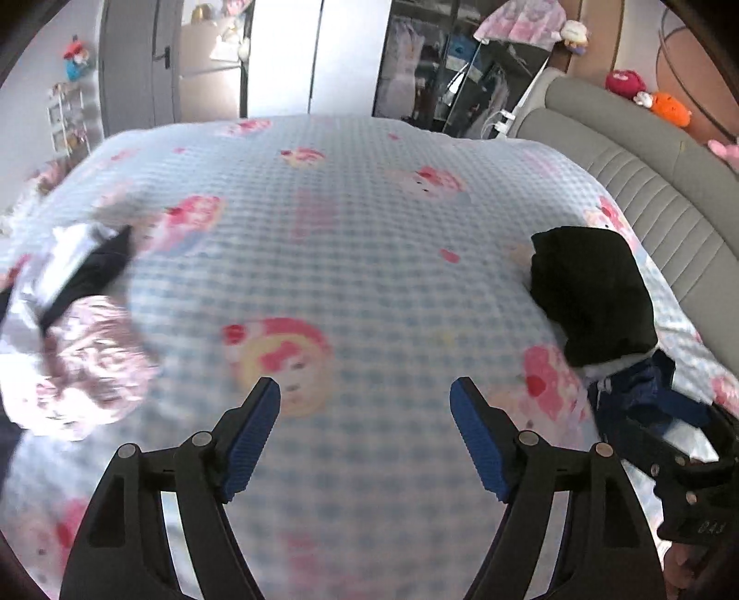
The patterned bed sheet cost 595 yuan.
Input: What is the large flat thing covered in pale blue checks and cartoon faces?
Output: It is a bed covered with a patterned sheet.
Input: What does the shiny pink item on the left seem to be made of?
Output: It seems to be made of a thin, shiny, crinkled fabric.
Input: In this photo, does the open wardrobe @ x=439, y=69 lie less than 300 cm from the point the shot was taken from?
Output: yes
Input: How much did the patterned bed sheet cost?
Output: The patterned bed sheet cost 595 yuan.
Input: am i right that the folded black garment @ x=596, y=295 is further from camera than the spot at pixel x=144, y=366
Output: yes
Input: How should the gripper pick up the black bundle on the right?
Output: Pinch it gently and lift slowly.
